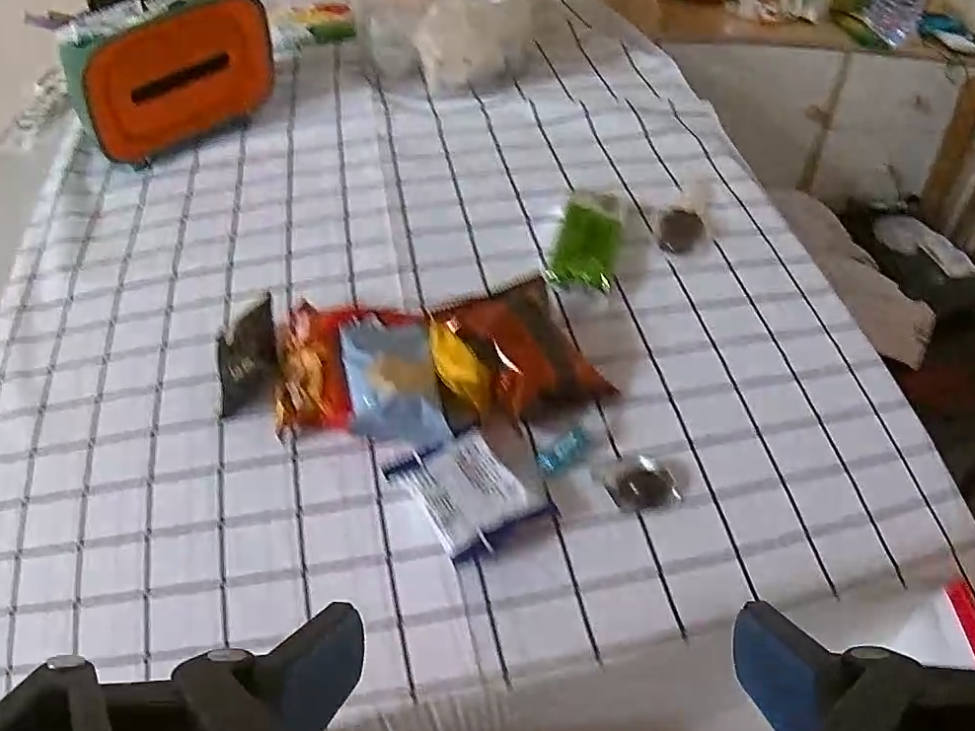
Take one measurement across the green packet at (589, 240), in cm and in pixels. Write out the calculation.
Physical span ≈ 4.7 cm
Edges: (557, 234), (620, 247)
Span in pixels = sqrt((620 - 557)^2 + (247 - 234)^2) = 64 px
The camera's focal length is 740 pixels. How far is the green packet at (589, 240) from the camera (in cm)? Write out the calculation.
Depth = focal length * physical span / span in pixels = 740 * 4.7 / 64 = 54.3 cm
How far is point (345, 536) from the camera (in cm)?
39.8
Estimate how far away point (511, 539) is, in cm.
40.4
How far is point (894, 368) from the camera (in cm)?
88.9
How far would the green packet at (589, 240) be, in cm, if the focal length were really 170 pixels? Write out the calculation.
Depth = focal length * physical span / span in pixels = 170 * 4.7 / 64 = 12.5 cm
